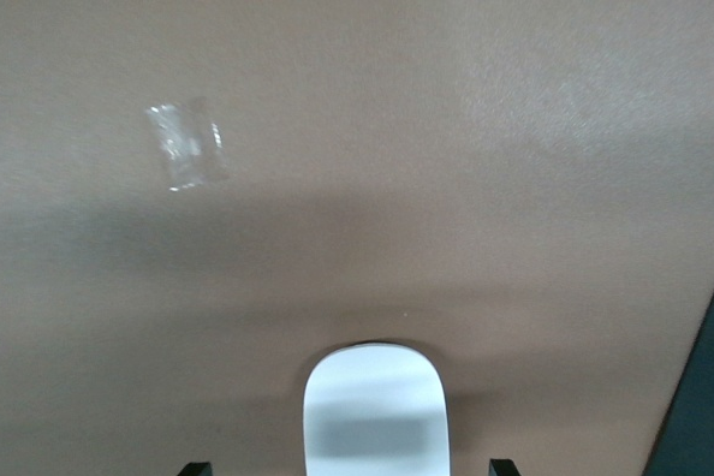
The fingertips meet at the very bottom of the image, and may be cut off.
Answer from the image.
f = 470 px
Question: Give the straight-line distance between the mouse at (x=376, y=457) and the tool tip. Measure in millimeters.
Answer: 28 mm

